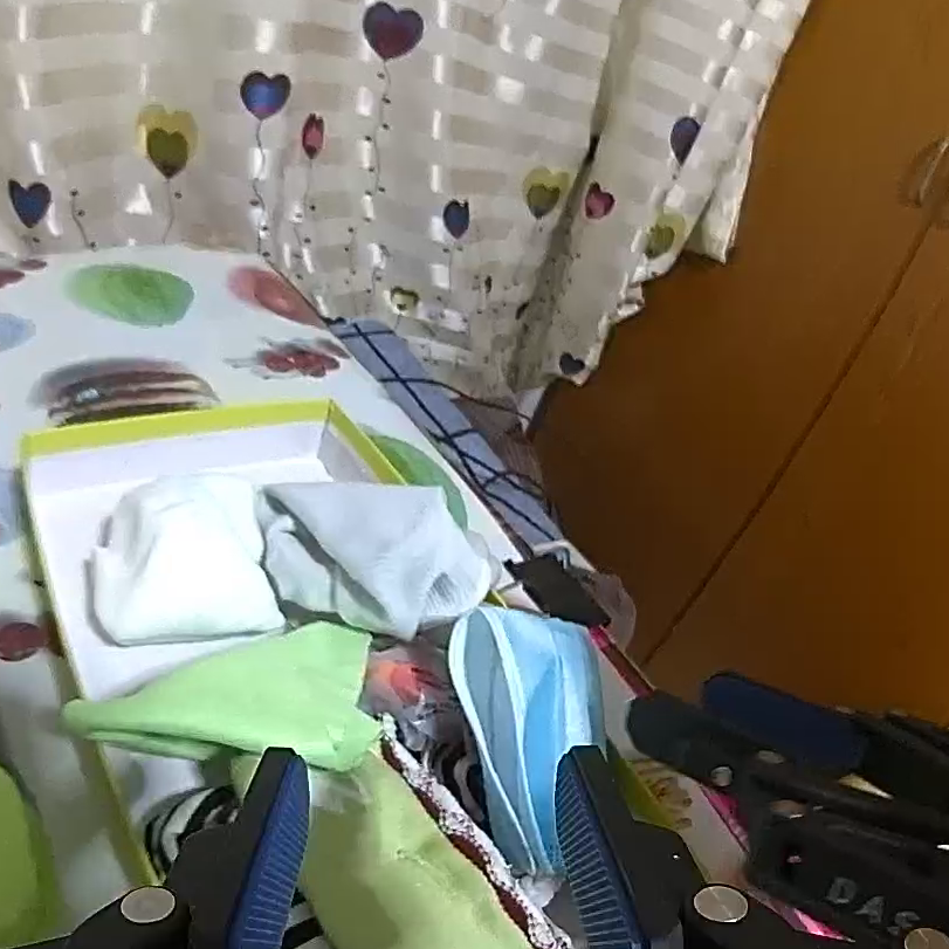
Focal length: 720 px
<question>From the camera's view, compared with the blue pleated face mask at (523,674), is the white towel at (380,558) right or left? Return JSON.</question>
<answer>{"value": "left"}</answer>
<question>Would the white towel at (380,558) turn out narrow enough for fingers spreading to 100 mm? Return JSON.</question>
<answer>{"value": true}</answer>
